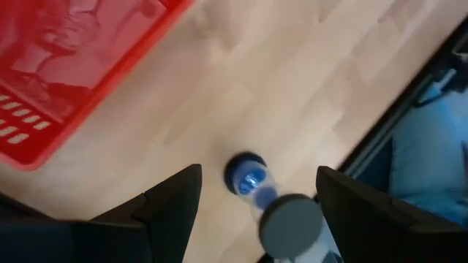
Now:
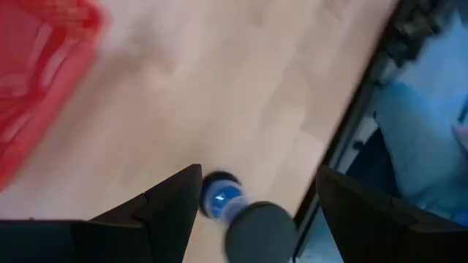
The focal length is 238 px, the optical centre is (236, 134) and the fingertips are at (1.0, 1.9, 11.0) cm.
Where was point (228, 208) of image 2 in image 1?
[258, 191]
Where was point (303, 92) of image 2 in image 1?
[346, 94]
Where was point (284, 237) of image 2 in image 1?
[310, 228]
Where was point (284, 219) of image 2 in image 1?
[313, 212]
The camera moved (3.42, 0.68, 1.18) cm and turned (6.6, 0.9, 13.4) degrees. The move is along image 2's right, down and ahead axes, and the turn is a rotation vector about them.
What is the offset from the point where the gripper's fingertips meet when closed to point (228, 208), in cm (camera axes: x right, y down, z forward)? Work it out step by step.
Match in image 1: (258, 191)
Lens distortion: small
Corrected for the turn = (258, 191) rotated by (-6.6, -0.9, -13.4) degrees = (271, 214)
Disparity in x = 271 - 228 = 43 px
Pixels from centre = 271 - 236 = 35 px
Depth = (focal length * move right - pixels from centre * move ahead) / disparity = (238 * 3.42 - 35 * 1.18) / 43 = (813.96 - 41.3) / 43 = 772.66 / 43 = 18.0 cm
Right of the camera = (x - centre x) * depth / focal length = (228 - 236) * 18.0 / 238 = -0.6 cm
Down from the camera = (y - centre y) * depth / focal length = (208 - 134) * 18.0 / 238 = 5.6 cm
Offset = (right, down, depth) - fingertips = (-0.6, 5.6, 18.0) - (1.0, 1.9, 11.0) = (-1.6, 3.7, 7.0) cm
Between the fingers? no
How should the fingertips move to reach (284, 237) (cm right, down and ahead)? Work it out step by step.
Match in image 1: (310, 228)
Lens distortion: small
Corrected for the turn = (310, 228) rotated by (-6.6, -0.9, -13.4) degrees = (333, 240)
Disparity in x = 333 - 284 = 49 px
Pixels from centre = 333 - 236 = 97 px
Depth = (focal length * move right - pixels from centre * move ahead) / disparity = (238 * 3.42 - 97 * 1.18) / 49 = (813.96 - 114.46) / 49 = 699.5 / 49 = 14.3 cm
Right of the camera = (x - centre x) * depth / focal length = (284 - 236) * 14.3 / 238 = 2.9 cm
Down from the camera = (y - centre y) * depth / focal length = (237 - 134) * 14.3 / 238 = 6.2 cm
Offset = (right, down, depth) - fingertips = (2.9, 6.2, 14.3) - (1.0, 1.9, 11.0) = (1.9, 4.3, 3.3) cm
Between the fingers? no
